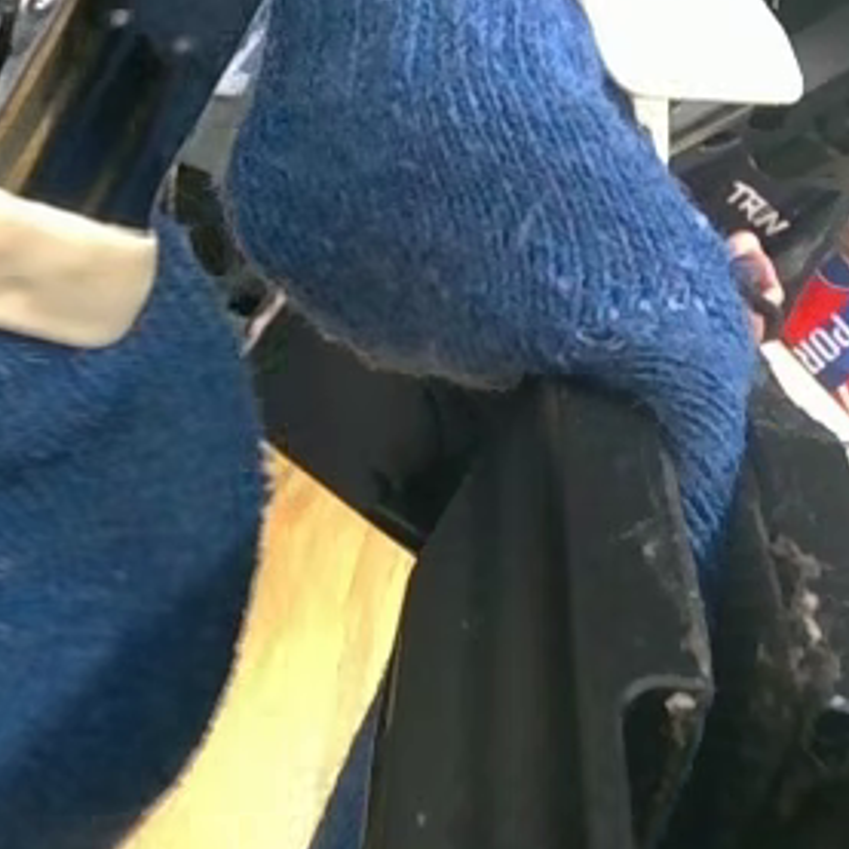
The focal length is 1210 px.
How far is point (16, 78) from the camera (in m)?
0.086
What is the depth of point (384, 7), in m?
0.081
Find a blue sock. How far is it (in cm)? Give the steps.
Position in the image: (449, 188)
Edges: (268, 46), (752, 347)
Size in pixels = √((752 − 268)² + (347 − 46)²) = 570 px
Real size ≈ 3.9 cm
Depth = focal length × real size / size in pixels = 1210 × 3.9 / 570 = 8.3 cm
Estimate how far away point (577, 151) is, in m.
0.079
